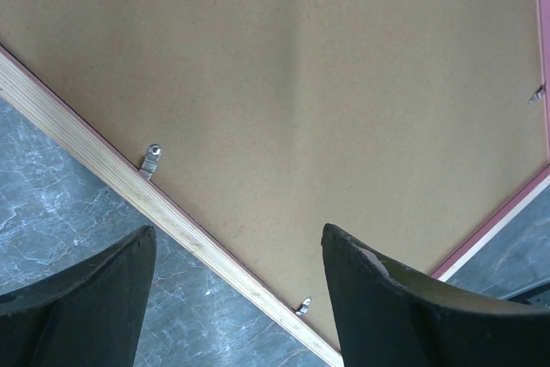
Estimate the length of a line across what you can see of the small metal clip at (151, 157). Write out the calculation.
True span ≈ 2.1 cm
Endpoints: (144, 177), (157, 144)
Span in the image = √((157 - 144)² + (177 - 144)²) = 35 px
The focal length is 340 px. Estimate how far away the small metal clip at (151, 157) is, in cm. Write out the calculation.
Distance from the camera = focal length · true span / span in the image = 340 · 2.1 / 35 = 20.4 cm
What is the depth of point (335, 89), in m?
0.235
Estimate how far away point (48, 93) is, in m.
0.168
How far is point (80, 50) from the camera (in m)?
0.169
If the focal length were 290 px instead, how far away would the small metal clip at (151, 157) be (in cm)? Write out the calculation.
Distance from the camera = focal length · true span / span in the image = 290 · 2.1 / 35 = 17.4 cm
